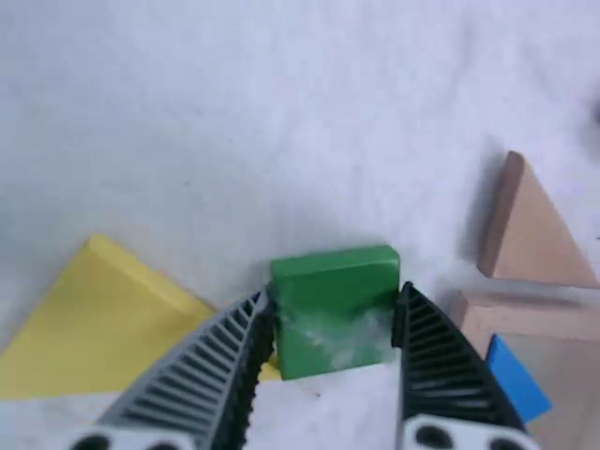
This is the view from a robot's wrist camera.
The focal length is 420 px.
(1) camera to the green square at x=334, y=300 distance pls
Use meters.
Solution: It's 0.114 m away.
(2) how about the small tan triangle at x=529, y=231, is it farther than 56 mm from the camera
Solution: Yes.
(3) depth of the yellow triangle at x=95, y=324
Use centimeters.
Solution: Close to 12.1 cm.
